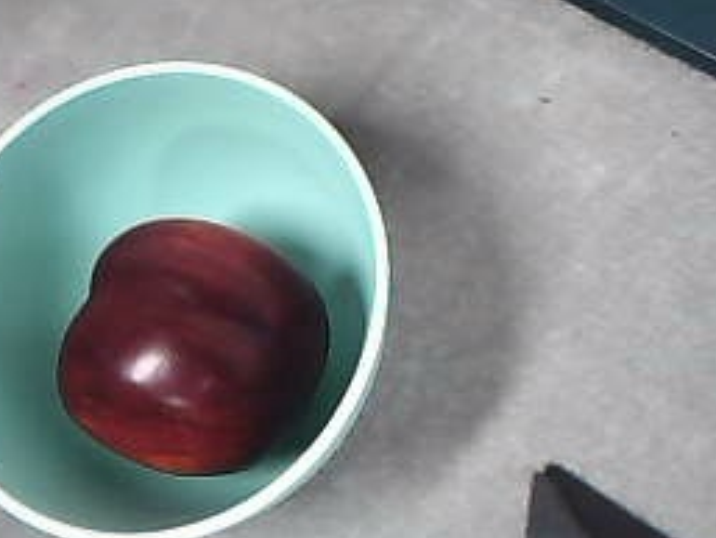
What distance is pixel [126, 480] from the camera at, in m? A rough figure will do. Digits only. 0.31
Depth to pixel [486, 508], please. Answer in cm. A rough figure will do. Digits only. 32
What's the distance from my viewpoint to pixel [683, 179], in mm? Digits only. 335
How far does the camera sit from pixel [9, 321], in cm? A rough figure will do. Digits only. 33
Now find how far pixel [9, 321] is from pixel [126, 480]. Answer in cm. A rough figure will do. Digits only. 5
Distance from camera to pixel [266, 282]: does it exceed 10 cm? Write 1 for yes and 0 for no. 1
